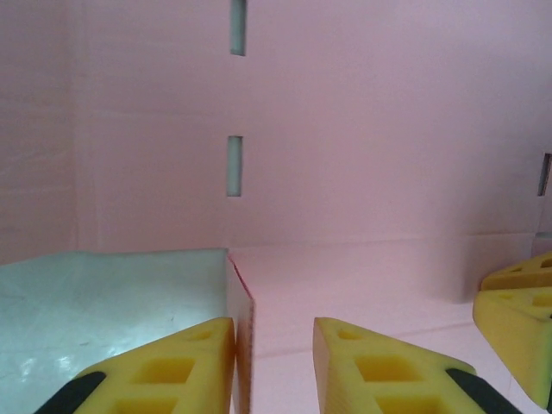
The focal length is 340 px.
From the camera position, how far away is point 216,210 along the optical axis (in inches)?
4.50

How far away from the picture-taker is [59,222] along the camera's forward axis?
0.330ft

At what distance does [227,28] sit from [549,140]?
0.510 ft

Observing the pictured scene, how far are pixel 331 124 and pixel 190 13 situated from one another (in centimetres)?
5.9

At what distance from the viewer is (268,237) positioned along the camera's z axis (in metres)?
0.121

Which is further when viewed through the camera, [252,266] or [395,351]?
[252,266]

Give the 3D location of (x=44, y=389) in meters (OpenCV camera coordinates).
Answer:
(-0.071, 0.057, 0.105)

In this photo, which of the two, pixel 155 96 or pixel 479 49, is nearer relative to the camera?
pixel 155 96

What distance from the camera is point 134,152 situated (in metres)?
0.104

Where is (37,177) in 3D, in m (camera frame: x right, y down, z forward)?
(-0.068, -0.009, 0.097)

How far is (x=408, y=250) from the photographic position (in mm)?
141

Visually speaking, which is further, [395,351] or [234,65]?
[234,65]

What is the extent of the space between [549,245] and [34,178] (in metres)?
0.221

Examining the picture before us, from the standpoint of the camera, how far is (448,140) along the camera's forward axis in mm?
140

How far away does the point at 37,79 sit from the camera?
94mm

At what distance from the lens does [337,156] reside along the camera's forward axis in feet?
0.411

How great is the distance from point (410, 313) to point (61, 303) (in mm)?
133
